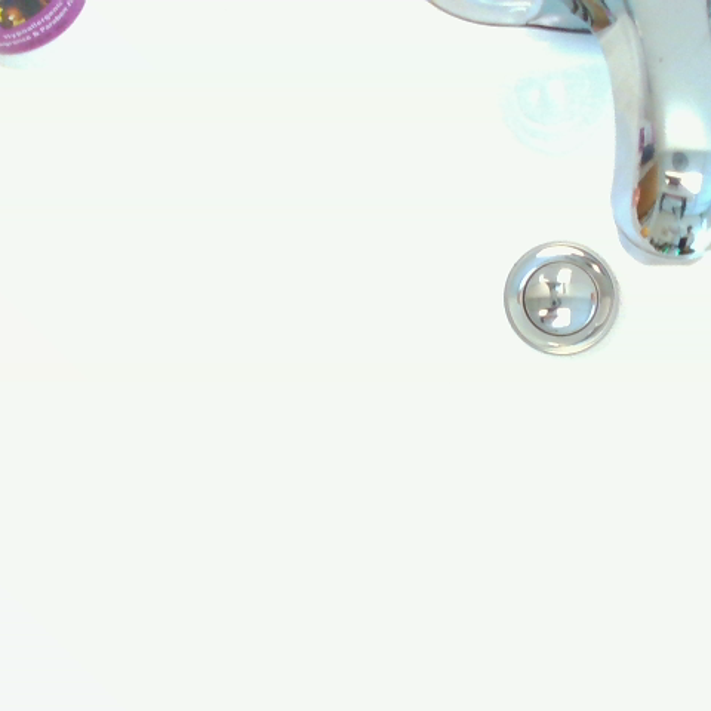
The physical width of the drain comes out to 6.0 cm.
